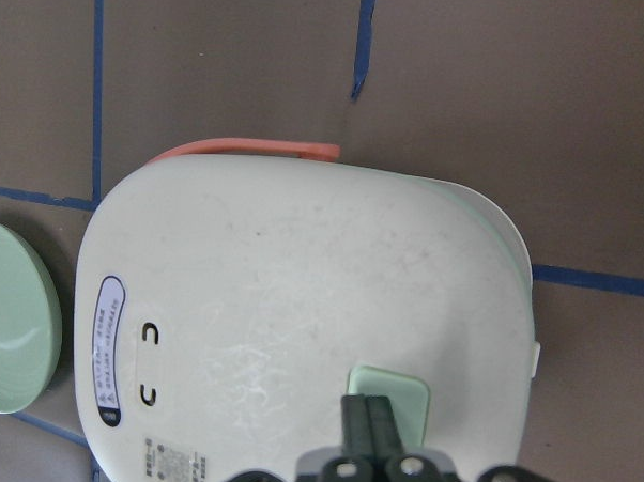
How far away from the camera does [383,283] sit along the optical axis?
15.4cm

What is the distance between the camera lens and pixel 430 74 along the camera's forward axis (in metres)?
0.320

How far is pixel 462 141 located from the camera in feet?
1.035

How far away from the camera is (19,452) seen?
54.4 centimetres

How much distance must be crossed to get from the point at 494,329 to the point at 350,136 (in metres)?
0.223

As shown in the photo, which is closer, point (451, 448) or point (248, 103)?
point (451, 448)

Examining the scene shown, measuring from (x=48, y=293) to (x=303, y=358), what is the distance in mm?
385

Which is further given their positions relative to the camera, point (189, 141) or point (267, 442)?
point (189, 141)

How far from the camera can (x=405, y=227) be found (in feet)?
0.504

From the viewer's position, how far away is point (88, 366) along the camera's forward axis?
20.8cm

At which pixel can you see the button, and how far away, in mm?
(411, 403), 153 mm

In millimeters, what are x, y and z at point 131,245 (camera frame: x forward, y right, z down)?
(192, -73, 2)

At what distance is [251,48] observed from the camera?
37.2 centimetres

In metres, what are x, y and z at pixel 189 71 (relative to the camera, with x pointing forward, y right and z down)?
(0.397, -0.105, -0.135)

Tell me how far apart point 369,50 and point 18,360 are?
46.9 centimetres

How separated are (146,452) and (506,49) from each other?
28.8 cm

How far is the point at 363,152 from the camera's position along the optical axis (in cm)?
34.4

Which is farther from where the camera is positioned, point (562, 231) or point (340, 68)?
point (340, 68)
